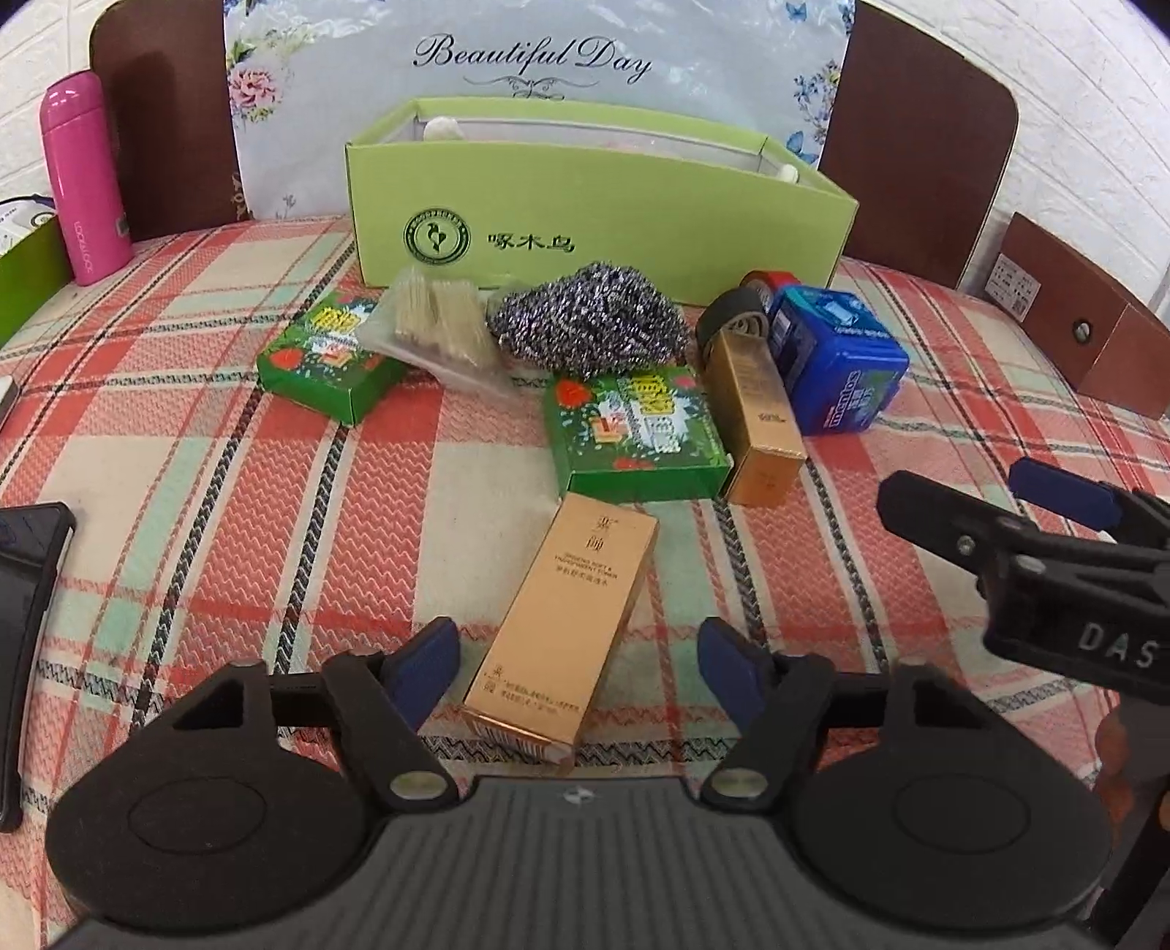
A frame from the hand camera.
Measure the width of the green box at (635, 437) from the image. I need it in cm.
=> ~6.4 centimetres
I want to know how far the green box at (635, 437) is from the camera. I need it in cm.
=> ~20.1 centimetres
